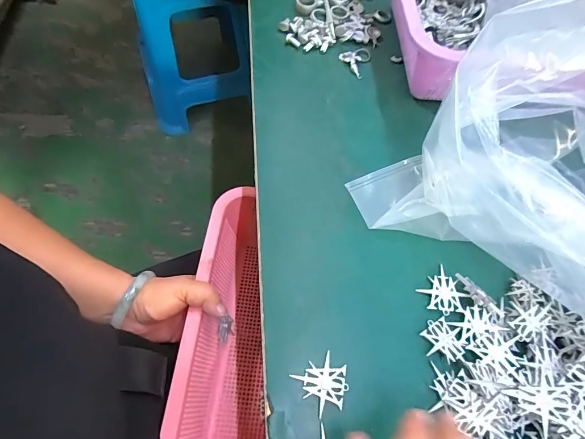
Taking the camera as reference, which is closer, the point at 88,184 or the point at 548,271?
the point at 548,271

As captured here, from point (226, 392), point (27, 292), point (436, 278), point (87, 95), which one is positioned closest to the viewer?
point (27, 292)

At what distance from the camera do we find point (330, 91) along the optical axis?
365 millimetres

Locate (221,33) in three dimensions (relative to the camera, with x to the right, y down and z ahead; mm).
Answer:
(-270, -709, 1310)

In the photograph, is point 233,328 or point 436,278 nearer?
point 436,278

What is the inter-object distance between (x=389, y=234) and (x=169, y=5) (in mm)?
877

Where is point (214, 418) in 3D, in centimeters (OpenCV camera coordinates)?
(-8.2, 20.7, 35.8)

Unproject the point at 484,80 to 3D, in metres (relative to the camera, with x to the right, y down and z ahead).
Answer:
(0.133, -0.096, 0.237)

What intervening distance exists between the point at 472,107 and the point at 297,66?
198mm

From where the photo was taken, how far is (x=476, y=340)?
26.0 centimetres

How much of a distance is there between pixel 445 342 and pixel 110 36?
1.610m

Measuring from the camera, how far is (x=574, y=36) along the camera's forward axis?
26.6 centimetres

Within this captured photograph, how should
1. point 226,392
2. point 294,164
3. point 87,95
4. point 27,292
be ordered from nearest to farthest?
point 27,292 → point 294,164 → point 226,392 → point 87,95

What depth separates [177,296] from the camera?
316 millimetres

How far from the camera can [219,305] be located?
12.86 inches

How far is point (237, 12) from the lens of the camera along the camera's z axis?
2.833 ft

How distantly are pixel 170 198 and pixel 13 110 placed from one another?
682 mm

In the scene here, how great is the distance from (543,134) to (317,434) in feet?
1.076

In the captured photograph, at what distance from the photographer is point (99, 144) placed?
3.715 feet

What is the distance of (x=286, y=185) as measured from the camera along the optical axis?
1.018 ft

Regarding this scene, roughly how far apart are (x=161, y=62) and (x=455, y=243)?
104.1 centimetres

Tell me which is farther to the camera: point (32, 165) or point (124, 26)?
point (124, 26)

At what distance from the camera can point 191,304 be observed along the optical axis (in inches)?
12.76
